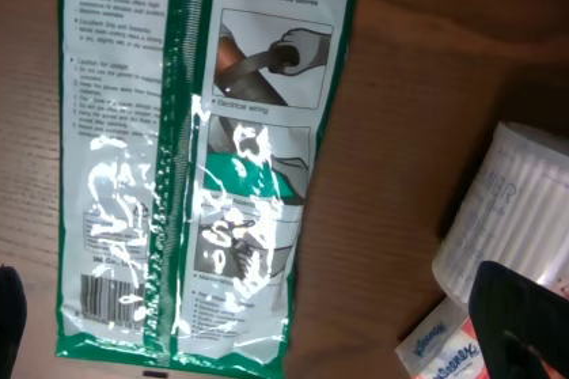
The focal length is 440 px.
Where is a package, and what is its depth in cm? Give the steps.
Location: (197, 132)
Endpoints: (60, 142), (320, 143)
Apparent size = √((320 - 60)² + (143 - 142)²) = 260 px
Real size ≈ 13.2 cm
Distance = focal length · real size / apparent size = 440 · 13.2 / 260 = 22.3 cm
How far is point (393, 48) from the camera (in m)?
0.219
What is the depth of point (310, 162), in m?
0.212
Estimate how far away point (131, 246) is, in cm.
23.4
